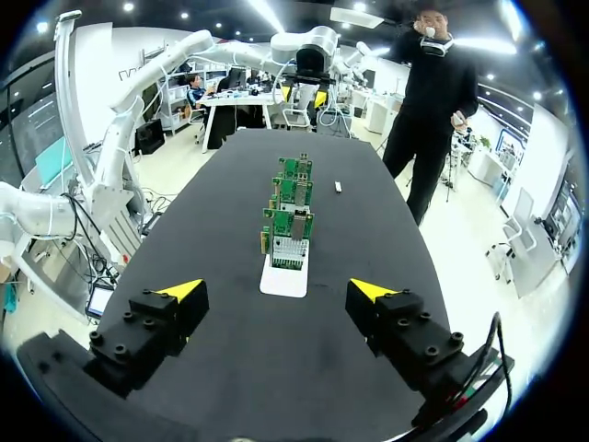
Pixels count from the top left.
**Question:** From this vantage point, how far off is point (369, 115) (mm)? Return JSON.
**Answer:** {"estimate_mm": 3498}

**Question:** Measure point (252, 316) to point (353, 54), straight line. Report lengths in mm. Return JSON.
**Answer:** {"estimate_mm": 2513}

**Question:** Could you check which is nearer to the camera, point (142, 265) or point (252, 316)? Return JSON.
**Answer:** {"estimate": "point (252, 316)"}

**Question:** Quick one: point (444, 193) or point (353, 54), which is farther out from the camera? Return JSON.
**Answer:** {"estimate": "point (444, 193)"}

